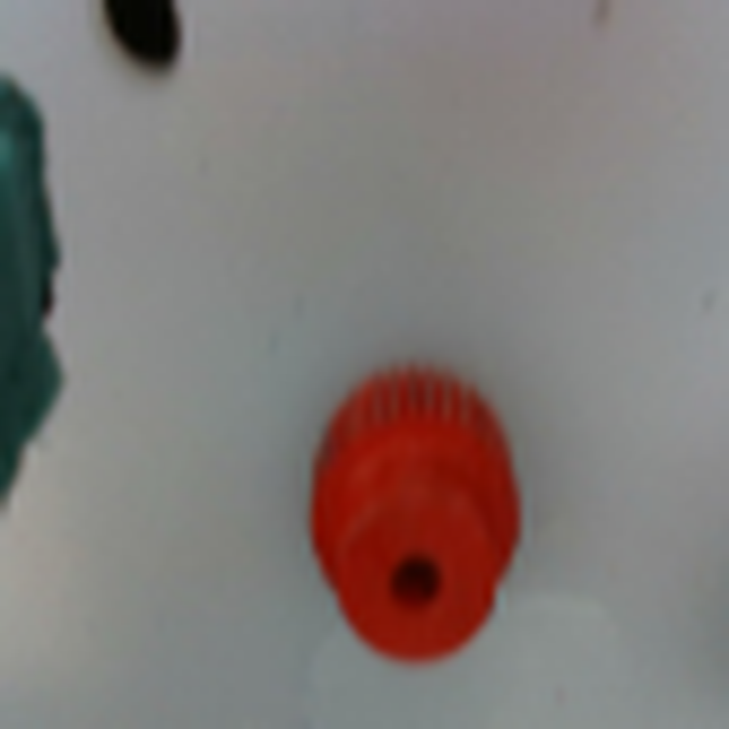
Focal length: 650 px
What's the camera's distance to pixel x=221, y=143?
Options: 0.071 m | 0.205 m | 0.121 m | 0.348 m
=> 0.205 m
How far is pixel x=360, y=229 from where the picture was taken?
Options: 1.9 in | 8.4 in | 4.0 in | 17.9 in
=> 8.4 in
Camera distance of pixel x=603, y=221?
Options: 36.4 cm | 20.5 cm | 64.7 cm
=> 20.5 cm
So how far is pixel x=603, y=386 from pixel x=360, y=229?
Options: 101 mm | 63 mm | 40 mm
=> 101 mm
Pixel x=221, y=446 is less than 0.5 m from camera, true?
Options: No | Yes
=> Yes
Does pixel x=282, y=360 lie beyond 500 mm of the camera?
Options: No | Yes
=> No
